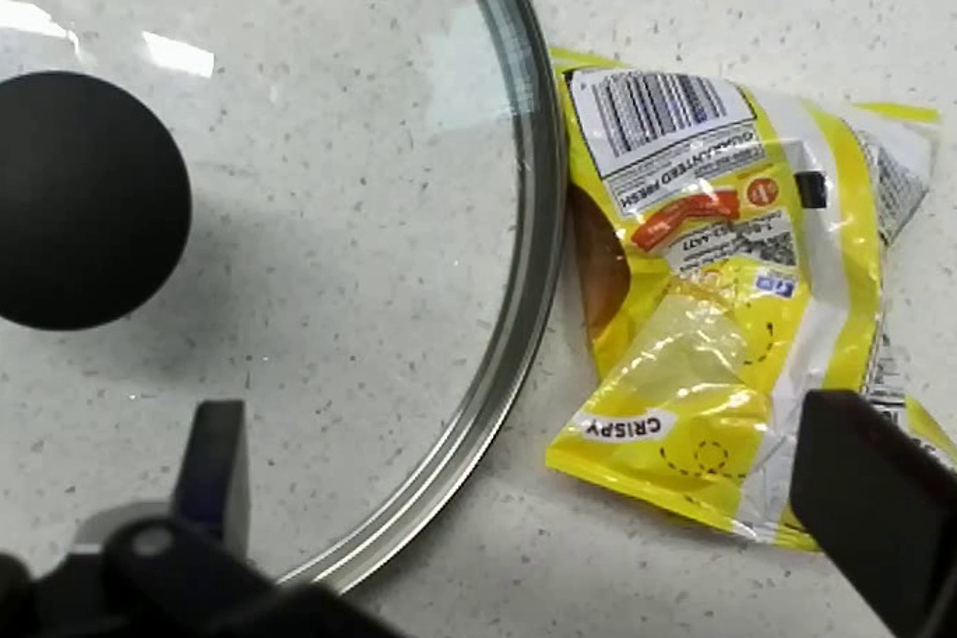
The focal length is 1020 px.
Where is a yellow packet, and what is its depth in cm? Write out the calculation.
Location: (711, 319)
Edge pixels: (762, 541), (768, 90)
Size in pixels = sqrt((768 - 762)**2 + (541 - 90)**2) = 451 px
Physical size ~ 12.3 cm
Distance from the camera = focal length * physical size / size in pixels = 1020 * 12.3 / 451 = 27.8 cm
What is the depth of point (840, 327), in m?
0.263
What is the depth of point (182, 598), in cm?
10.1
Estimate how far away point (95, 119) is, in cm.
22.7
